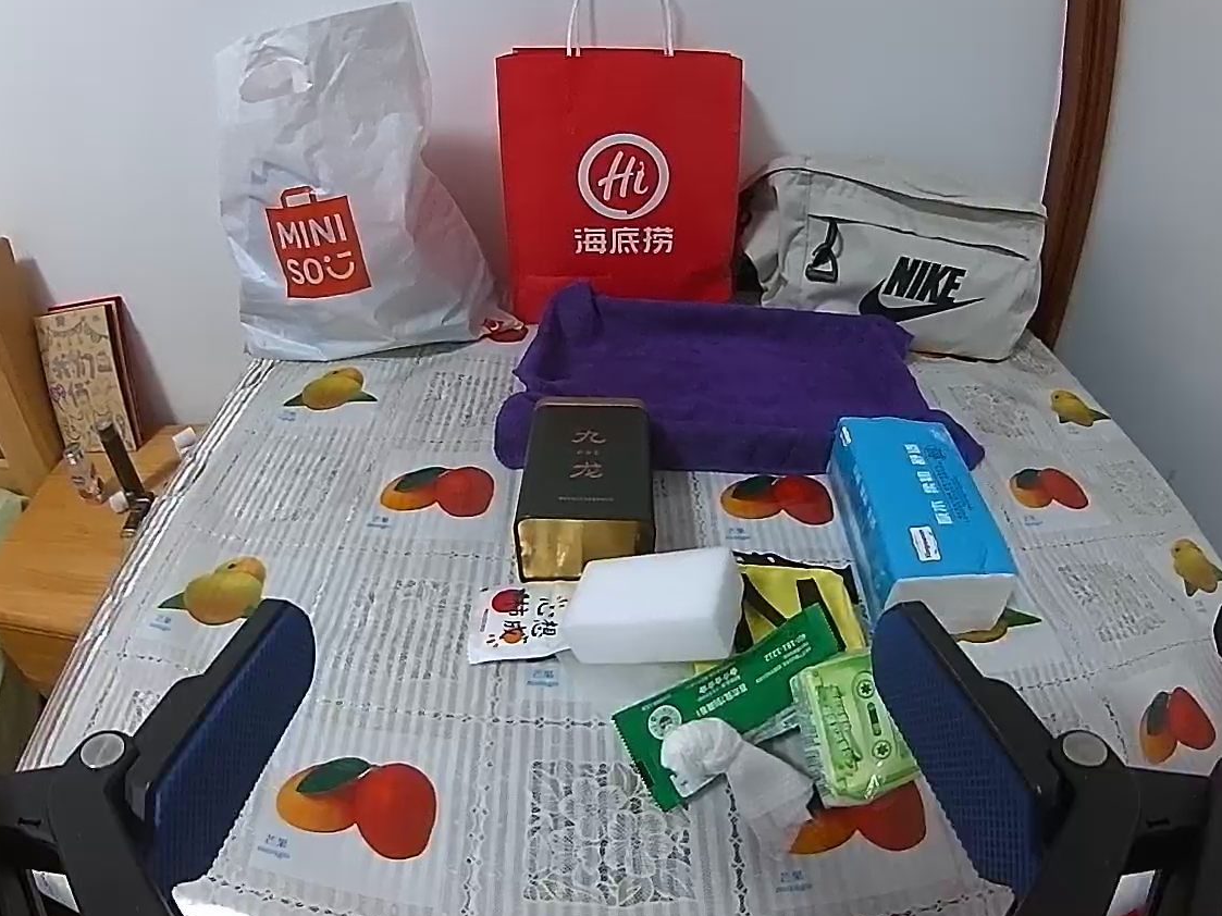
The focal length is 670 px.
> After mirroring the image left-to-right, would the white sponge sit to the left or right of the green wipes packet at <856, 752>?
right
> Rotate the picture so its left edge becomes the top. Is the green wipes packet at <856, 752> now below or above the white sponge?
below
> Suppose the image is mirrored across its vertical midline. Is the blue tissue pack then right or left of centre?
left
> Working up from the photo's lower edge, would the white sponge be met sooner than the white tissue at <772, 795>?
no
